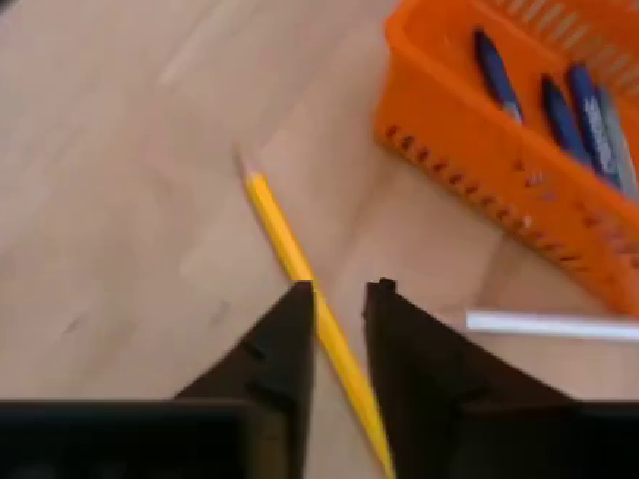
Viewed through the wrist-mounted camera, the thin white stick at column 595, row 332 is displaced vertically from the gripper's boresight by 4.2 centimetres down.
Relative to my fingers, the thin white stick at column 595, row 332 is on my right.
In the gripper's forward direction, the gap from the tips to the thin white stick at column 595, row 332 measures 4.8 centimetres.
